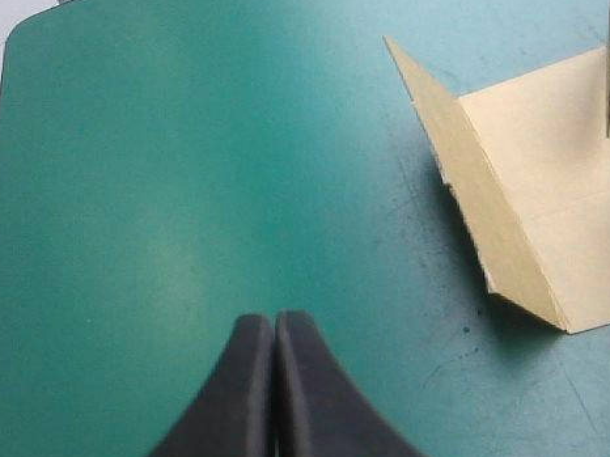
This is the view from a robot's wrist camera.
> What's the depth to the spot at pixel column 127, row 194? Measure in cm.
49.1
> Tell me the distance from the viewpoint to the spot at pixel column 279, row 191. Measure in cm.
45.6
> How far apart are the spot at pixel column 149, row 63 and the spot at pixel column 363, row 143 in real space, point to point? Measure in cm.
21.6
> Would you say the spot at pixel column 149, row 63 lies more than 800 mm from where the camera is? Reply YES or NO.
NO
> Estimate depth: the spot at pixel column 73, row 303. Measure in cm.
45.7
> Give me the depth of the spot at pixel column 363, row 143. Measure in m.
0.457
